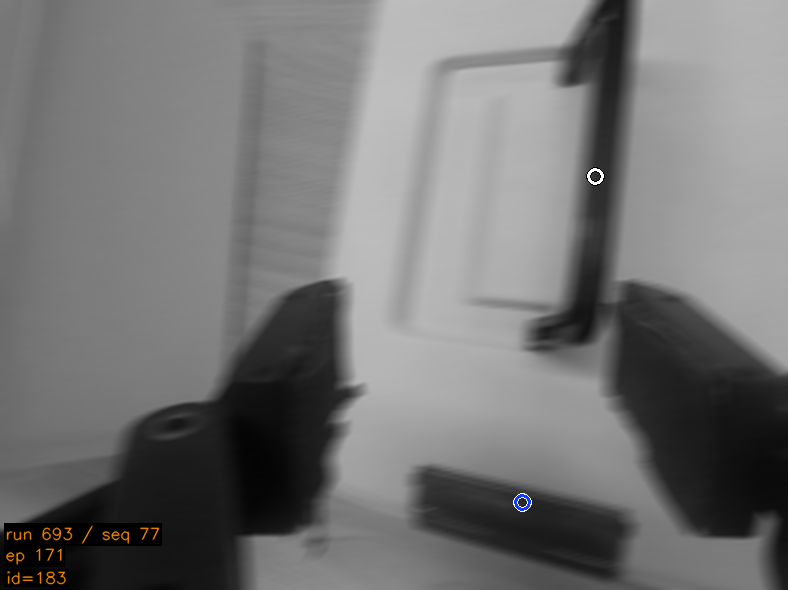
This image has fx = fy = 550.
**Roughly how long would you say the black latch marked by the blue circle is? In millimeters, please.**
Measured along its longest side, the black latch marked by the blue circle is about 68 millimetres.

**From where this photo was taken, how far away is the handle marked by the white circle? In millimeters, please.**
Along the camera's viewing axis, the handle marked by the white circle is 149 millimetres out.

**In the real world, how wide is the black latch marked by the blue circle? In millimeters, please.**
The width of the black latch marked by the blue circle is 22 millimetres.

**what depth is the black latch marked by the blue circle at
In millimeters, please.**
In this image, the depth of the black latch marked by the blue circle is roughly 177 millimetres.

